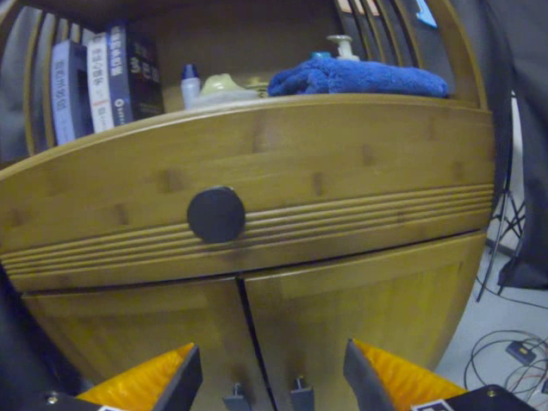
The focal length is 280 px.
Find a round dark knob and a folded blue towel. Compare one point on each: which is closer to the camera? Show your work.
Round dark knob: pixel (215, 215), depth: about 19.0 cm
Folded blue towel: pixel (357, 78), depth: about 21.1 cm
Depths: 19.0 < 21.1
Closer to the camera: round dark knob
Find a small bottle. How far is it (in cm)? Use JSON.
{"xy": [189, 84], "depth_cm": 37.6}
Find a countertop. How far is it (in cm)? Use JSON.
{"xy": [232, 106], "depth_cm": 17.9}
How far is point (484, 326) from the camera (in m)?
0.77
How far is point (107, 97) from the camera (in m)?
0.32
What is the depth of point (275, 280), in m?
0.25
